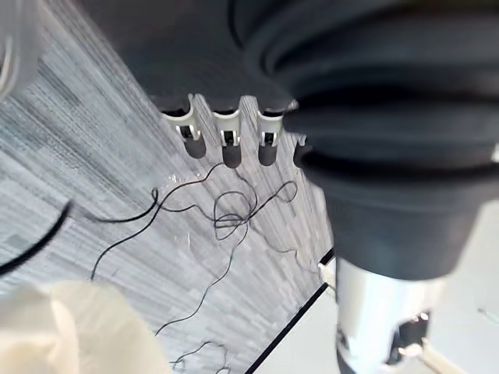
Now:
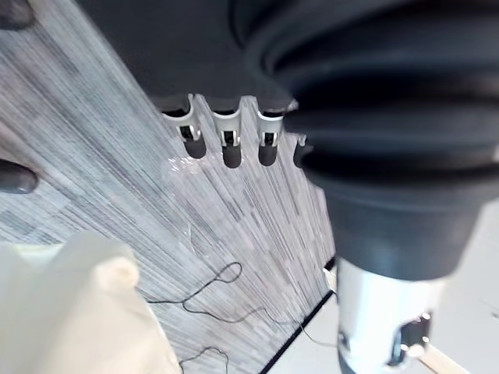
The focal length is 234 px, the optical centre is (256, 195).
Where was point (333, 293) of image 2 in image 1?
[328, 286]
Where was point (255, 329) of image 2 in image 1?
[252, 322]
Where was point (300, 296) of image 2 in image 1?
[296, 290]
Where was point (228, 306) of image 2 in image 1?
[226, 304]
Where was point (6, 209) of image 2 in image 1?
[14, 233]
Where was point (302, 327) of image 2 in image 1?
[297, 317]
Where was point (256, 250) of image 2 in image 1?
[254, 251]
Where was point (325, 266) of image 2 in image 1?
[320, 261]
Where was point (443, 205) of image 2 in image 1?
on the gripper
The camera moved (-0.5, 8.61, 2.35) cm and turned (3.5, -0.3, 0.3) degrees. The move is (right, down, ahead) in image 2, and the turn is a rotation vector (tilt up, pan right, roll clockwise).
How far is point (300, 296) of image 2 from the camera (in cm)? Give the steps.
Match in image 1: (296, 290)
Lens distortion: small
With the camera's turn undone = (296, 290) rotated by (-3.5, 0.3, -0.3) degrees = (299, 307)
Disparity in y = 307 - 296 = 11 px
Pixels from centre = 307 - 195 = 112 px
Depth = (focal length · move down - pixels from centre · move ahead) / disparity = (234 · 8.61 - 112 · 2.35) / 11 = (2014.74 - 263.2) / 11 = 1751.54 / 11 = 159.2 cm
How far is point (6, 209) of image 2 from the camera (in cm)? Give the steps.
Match in image 1: (14, 233)
Lens distortion: small
With the camera's turn undone = (14, 233) rotated by (-3.5, 0.3, -0.3) degrees = (14, 249)
Disparity in y = 249 - 209 = 40 px
Pixels from centre = 249 - 195 = 54 px
Depth = (focal length · move down - pixels from centre · move ahead) / disparity = (234 · 8.61 - 54 · 2.35) / 40 = (2014.74 - 126.9) / 40 = 1887.84 / 40 = 47.2 cm
